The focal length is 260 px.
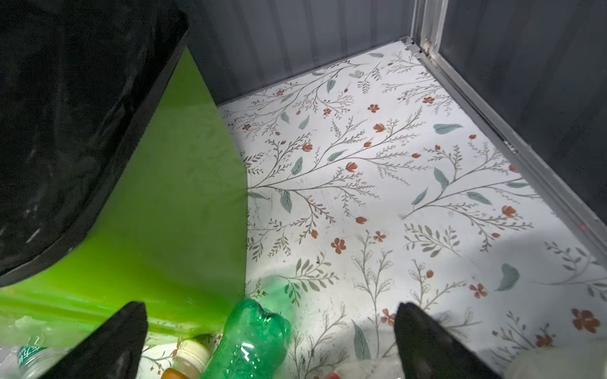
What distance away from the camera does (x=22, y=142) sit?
3.02 inches

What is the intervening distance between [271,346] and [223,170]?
166mm

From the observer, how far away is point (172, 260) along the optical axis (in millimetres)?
166

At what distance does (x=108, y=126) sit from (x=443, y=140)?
1.191ft

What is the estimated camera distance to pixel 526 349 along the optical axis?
0.782 ft

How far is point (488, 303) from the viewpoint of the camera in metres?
0.258

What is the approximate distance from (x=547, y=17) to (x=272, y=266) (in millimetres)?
388

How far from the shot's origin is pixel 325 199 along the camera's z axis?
13.38 inches

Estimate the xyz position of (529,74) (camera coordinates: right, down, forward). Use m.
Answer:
(0.267, -0.130, 0.335)

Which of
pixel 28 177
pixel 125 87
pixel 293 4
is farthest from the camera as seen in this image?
pixel 293 4

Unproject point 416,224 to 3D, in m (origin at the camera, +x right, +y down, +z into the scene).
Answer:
(0.121, 0.035, 0.304)

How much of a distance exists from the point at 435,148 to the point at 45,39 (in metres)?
0.374

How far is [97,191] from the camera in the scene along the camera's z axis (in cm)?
10.8

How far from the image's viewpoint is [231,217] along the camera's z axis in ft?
0.940

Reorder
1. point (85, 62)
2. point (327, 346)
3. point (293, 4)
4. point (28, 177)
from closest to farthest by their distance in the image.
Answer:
point (28, 177) < point (85, 62) < point (327, 346) < point (293, 4)

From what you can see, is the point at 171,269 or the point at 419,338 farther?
the point at 171,269

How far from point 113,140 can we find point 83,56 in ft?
0.126

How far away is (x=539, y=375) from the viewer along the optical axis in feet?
0.736

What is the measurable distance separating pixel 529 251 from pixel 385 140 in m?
0.180

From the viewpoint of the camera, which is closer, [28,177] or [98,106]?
[28,177]

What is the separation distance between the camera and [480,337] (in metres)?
0.247

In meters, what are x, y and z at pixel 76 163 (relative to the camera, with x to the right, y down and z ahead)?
(-0.096, -0.010, 0.097)

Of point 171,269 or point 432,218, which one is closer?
point 171,269
